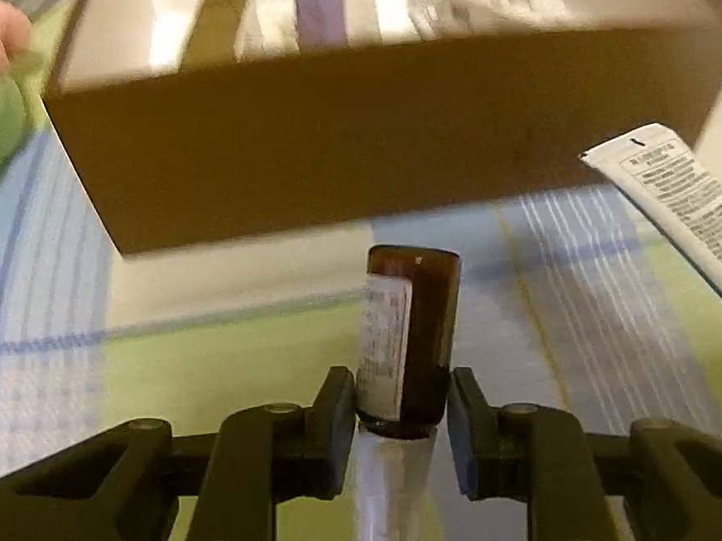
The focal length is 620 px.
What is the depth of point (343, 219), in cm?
32.8
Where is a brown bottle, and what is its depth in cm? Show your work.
Location: (412, 282)
Edges: (397, 437), (416, 247)
Span in the image = √((416 − 397)² + (437 − 247)²) = 191 px
Real span ≈ 4.7 cm
Depth = focal length × real span ÷ span in the image = 620 × 4.7 ÷ 191 = 15.3 cm
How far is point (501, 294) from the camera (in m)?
0.31
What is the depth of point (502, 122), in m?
0.29
